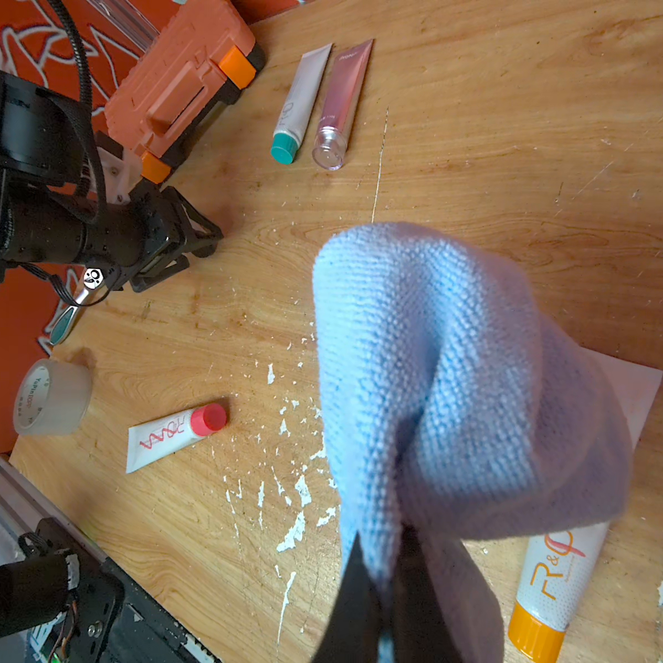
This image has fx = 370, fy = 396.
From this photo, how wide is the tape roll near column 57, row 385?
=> It measures about 9.7 cm.
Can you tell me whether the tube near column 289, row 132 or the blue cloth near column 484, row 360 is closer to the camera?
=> It looks like the blue cloth is nearer.
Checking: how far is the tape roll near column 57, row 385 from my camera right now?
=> 49.3 cm or so.
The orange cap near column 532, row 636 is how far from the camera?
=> Estimated at 20.4 cm.
